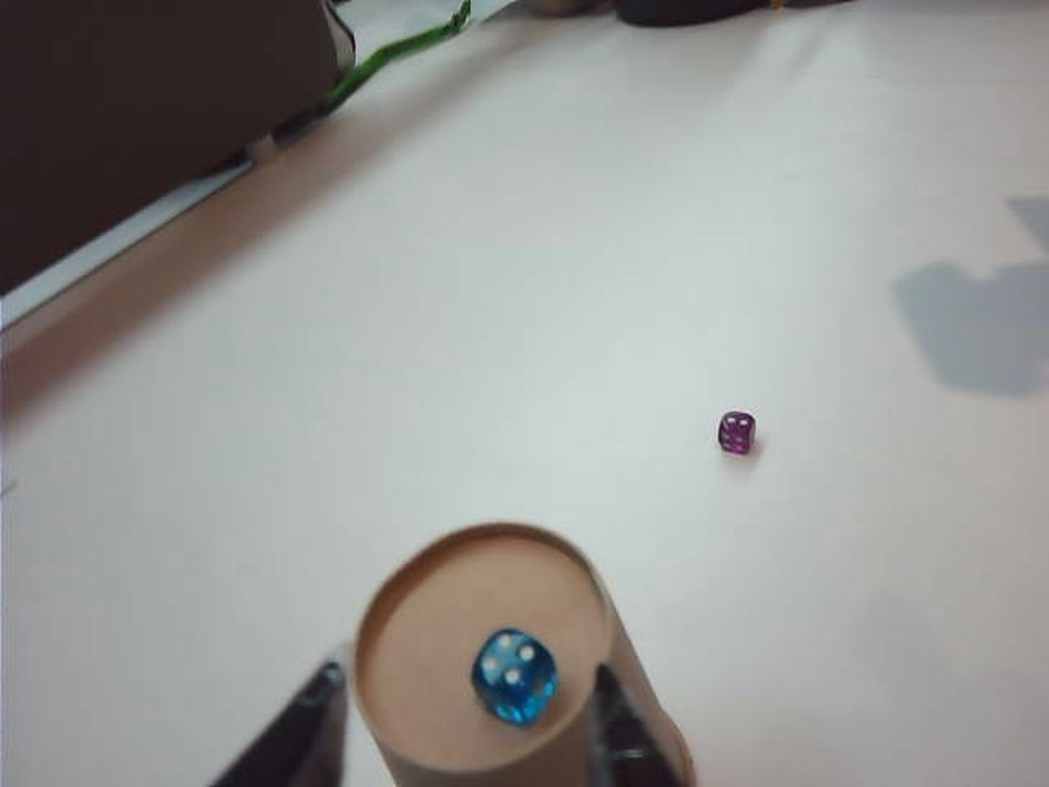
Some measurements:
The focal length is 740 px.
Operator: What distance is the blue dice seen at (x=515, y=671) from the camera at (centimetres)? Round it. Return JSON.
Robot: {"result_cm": 13}
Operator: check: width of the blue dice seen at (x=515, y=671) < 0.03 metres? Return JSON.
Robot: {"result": true}
